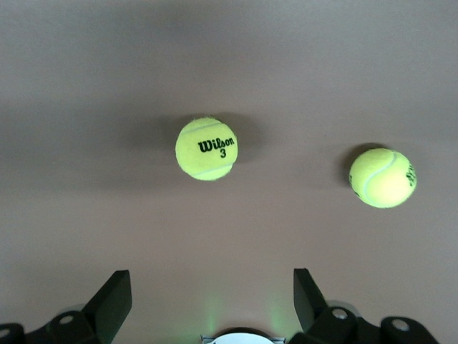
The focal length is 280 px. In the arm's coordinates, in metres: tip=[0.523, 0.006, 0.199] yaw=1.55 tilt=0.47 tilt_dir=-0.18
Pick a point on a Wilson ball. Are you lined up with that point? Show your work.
Wilson ball: pixel (206, 148)
Spot straight below the gripper: (229, 153)
Error right in the image ≈ -0.022 m
Error up in the image ≈ 0.009 m
Image right, in the arm's axes = (cos(yaw), sin(yaw)) = (cos(1.55), sin(1.55)) = (0.021, 1.000)
Image up, in the arm's axes = (-sin(yaw), cos(yaw)) = (-1.000, 0.021)
Move = error right × image right + error up × image up = -0.022 × (0.021, 1.000) + 0.009 × (-1.000, 0.021) = (-0.009, -0.022) m
Goal = tip + move = (0.523, 0.006) + (-0.009, -0.022) = (0.514, -0.016) m
Length of the move = √((-0.009)² + (-0.022)²) = 0.024 m
Lined up (within 0.02 m)? 0.024 ≥ 0.02, so no
